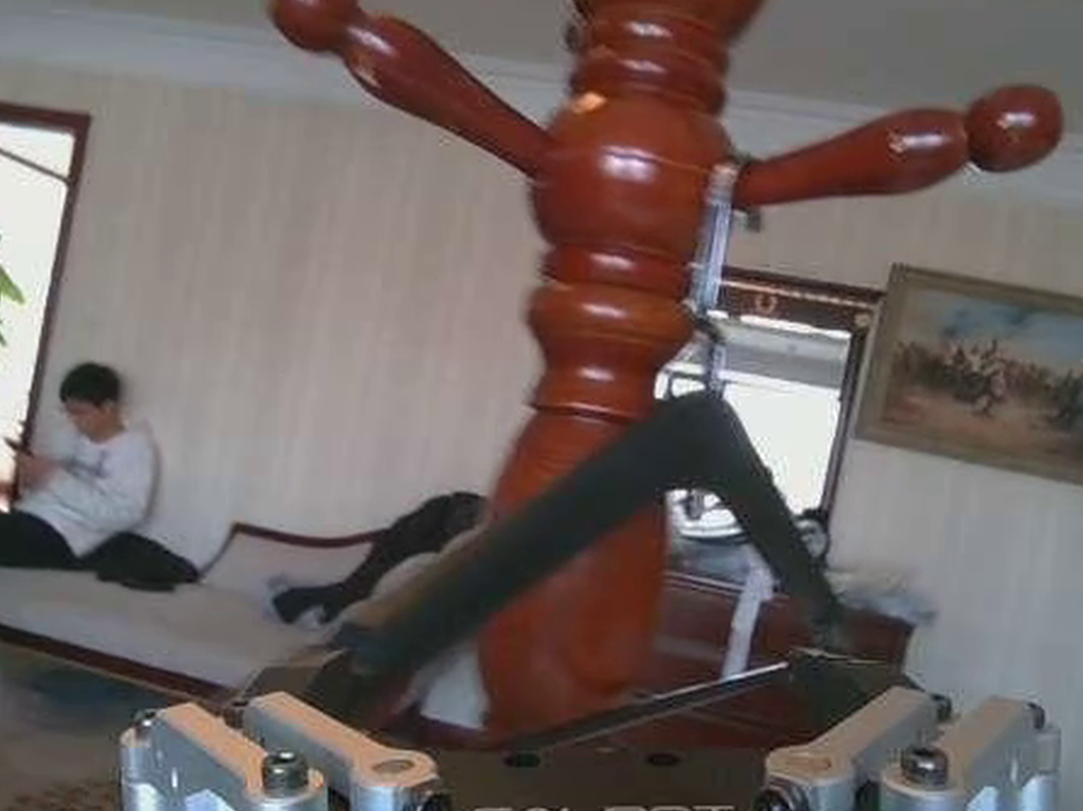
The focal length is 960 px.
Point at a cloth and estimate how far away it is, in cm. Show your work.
Pixel: (93, 498)
Endpoints: (60, 536), (146, 430)
Apparent span = √((146 - 60)² + (536 - 430)²) = 136 px
True span ≈ 51.2 cm
Depth = focal length × true span / apparent span = 960 × 51.2 / 136 = 361.4 cm
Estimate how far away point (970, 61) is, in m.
2.754
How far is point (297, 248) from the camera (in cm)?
368.2
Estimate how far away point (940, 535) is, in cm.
325.9
